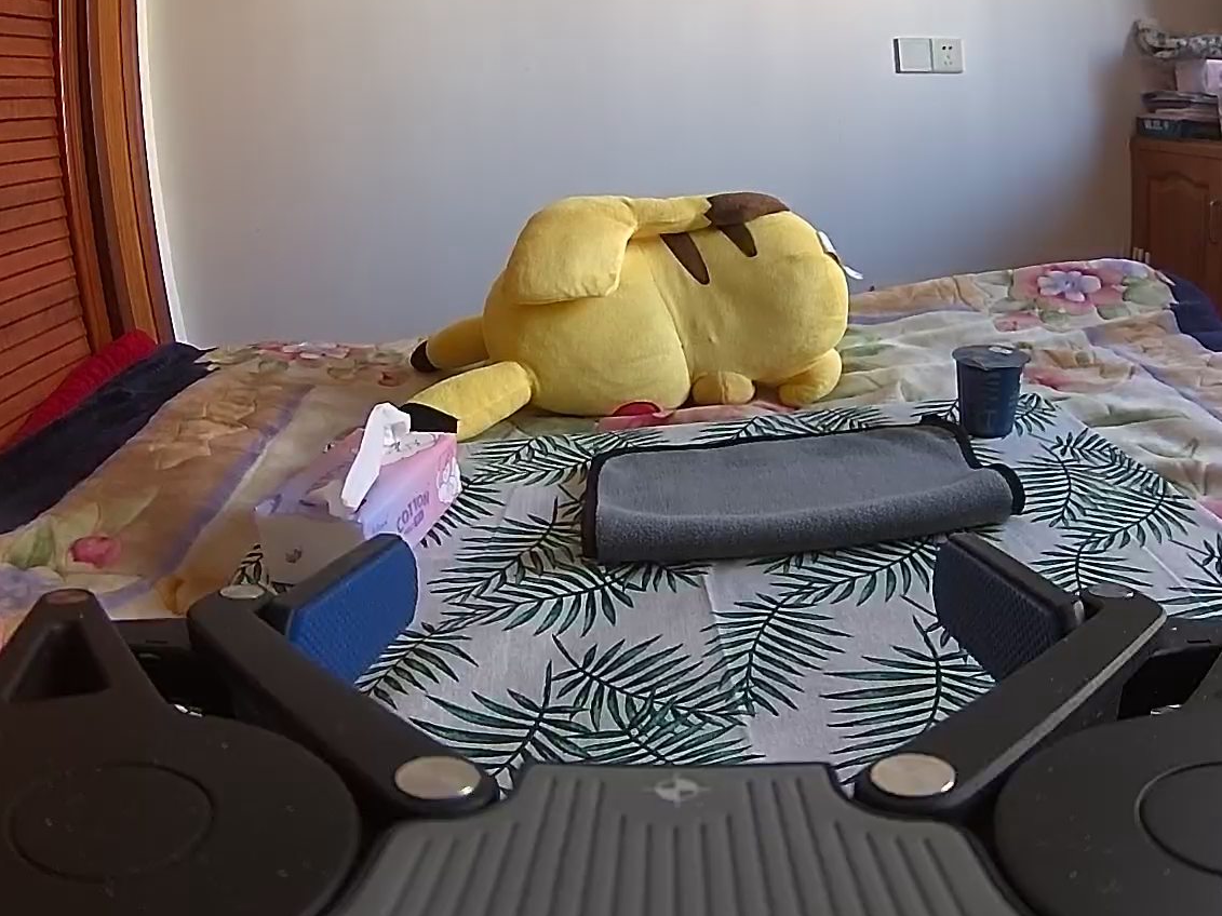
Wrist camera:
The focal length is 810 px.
Which sits closer to the camera, the grey towel @ x=799, y=492 or the palm-leaf cloth @ x=673, y=644, in this frame?
The palm-leaf cloth.
Nearer to camera: the tissue box @ x=398, y=488, or the Pikachu plush @ x=673, y=310?
The tissue box.
Tell me if the Pikachu plush @ x=673, y=310 is wider than 0.11m. Reply YES or NO.
YES.
Checking: how far is the dark blue cup @ x=989, y=389 from my camera right now? Roughly is fine.
0.63m.
